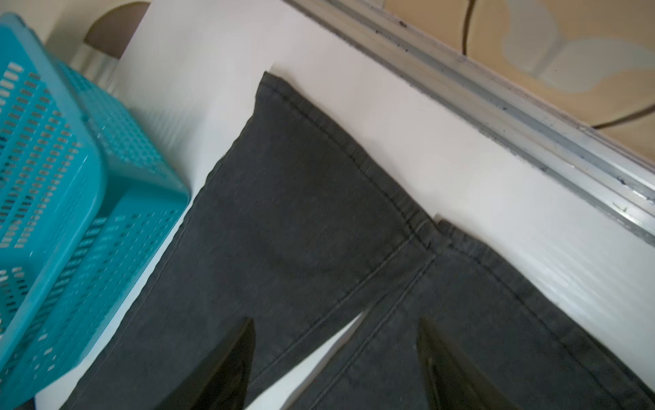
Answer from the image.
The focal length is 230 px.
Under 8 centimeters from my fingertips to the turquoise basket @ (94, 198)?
Nope.
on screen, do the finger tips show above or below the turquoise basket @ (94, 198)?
Below.
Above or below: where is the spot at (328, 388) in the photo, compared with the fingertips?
Below.
